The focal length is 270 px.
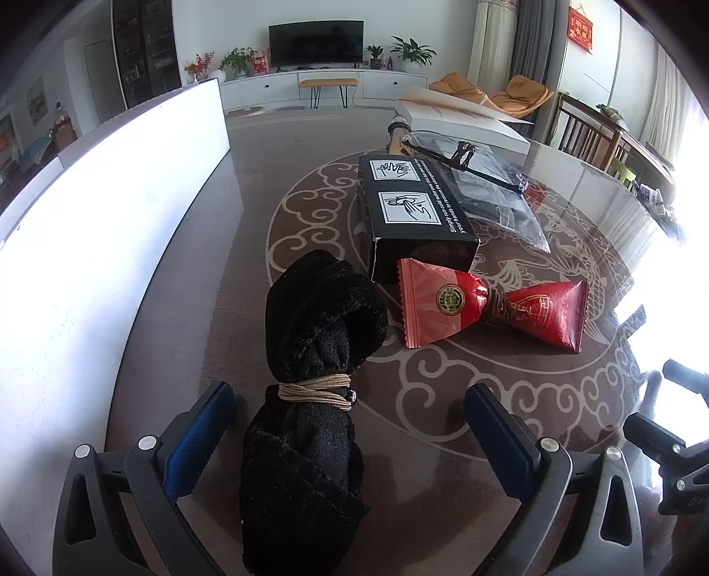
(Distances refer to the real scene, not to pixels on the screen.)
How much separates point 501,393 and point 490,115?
48.1 centimetres

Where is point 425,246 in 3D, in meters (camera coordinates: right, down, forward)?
(0.039, -0.031, 0.131)

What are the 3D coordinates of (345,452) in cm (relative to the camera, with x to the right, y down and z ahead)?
(-0.1, 4.4, 7.5)

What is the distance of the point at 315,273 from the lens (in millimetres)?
95

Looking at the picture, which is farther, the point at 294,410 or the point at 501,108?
the point at 501,108

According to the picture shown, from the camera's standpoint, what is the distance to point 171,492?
0.05m

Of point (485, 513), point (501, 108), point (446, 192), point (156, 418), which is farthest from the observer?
point (501, 108)

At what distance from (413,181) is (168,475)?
19.0 cm

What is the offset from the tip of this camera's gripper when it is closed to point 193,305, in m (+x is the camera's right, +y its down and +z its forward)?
(-0.091, -0.036, 0.013)

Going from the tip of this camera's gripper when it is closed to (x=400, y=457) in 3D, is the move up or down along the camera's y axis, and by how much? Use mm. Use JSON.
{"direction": "down", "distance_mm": 28}

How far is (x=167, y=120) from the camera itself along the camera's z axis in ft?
0.46

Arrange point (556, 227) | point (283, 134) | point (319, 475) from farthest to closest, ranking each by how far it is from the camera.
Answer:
point (283, 134)
point (556, 227)
point (319, 475)

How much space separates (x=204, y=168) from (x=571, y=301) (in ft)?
1.06

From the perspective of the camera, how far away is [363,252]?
0.552 feet

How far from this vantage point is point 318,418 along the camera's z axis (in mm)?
77

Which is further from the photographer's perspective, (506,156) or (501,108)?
(501,108)

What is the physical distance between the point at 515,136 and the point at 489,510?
48.1cm

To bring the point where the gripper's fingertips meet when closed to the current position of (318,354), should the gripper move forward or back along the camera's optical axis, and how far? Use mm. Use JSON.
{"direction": "back", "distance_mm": 43}

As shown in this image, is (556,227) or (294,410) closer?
(294,410)

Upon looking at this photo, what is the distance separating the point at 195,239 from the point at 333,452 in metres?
0.18

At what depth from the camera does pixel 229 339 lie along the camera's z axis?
13.1cm

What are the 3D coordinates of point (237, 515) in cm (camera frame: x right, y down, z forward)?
(-4.6, 8.7, 8.2)

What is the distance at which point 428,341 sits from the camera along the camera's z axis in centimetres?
12.8

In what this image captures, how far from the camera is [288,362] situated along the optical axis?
8.5cm

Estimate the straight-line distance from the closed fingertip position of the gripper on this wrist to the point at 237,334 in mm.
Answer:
60

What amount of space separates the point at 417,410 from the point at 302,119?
0.42 m

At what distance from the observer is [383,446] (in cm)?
10.3
